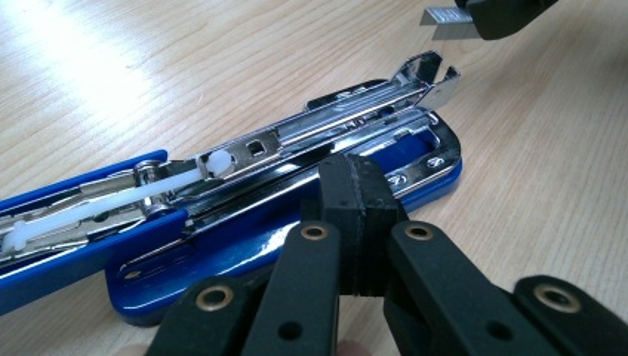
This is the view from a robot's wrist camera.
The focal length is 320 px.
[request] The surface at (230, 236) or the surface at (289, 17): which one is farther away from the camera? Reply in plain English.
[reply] The farther one is the surface at (289, 17).
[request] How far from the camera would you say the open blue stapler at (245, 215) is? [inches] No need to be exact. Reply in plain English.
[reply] Estimated at 4 in.
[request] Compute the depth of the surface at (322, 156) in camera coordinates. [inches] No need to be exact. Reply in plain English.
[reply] 4 in from the camera.
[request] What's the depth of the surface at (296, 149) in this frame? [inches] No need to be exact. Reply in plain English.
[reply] I'd estimate 4 in.
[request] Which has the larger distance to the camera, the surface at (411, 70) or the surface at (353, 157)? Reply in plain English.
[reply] Probably the surface at (411, 70).
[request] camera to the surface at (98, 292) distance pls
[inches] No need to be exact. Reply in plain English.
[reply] Its depth is about 4 in.
